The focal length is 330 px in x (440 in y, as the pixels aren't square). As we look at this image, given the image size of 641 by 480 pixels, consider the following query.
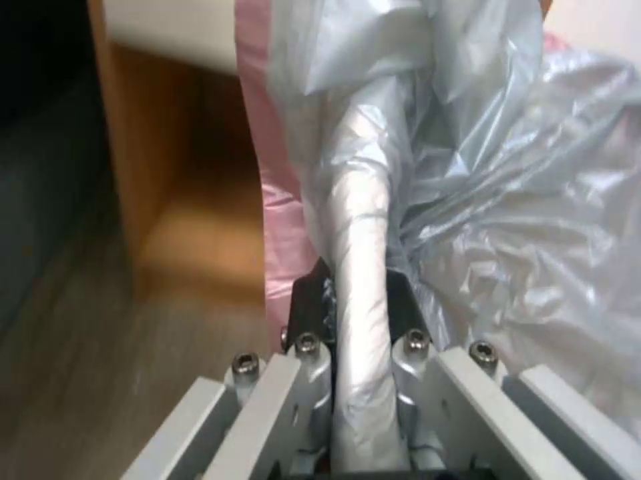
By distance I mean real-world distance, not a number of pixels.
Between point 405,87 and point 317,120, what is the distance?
0.118 ft

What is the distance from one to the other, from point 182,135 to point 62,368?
0.289m

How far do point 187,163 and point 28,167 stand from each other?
0.205 metres

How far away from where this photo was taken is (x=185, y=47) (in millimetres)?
297

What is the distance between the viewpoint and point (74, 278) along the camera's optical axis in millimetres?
445

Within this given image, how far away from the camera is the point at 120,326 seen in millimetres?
436

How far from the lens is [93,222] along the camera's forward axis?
0.491 meters

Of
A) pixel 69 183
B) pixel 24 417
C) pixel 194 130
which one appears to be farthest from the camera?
pixel 194 130

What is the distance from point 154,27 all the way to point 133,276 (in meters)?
0.266

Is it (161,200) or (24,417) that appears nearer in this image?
(24,417)

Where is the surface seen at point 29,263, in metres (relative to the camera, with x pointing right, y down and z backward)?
(-0.371, 0.016, -0.411)

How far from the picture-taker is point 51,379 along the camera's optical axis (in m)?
0.387

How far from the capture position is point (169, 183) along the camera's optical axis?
49.0cm

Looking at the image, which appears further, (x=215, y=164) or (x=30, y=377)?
(x=215, y=164)

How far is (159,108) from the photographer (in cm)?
42.0

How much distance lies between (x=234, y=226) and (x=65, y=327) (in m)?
0.236

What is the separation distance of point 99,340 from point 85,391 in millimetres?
51

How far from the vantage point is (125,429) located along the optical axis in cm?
37.8

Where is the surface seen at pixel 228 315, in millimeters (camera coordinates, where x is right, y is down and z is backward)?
(-136, 77, -478)

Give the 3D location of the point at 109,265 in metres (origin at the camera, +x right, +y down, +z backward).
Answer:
(-0.306, 0.021, -0.468)

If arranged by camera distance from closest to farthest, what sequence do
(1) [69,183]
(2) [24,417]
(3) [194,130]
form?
1. (2) [24,417]
2. (1) [69,183]
3. (3) [194,130]

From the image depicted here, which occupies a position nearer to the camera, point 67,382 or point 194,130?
point 67,382

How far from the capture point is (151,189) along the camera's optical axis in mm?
432
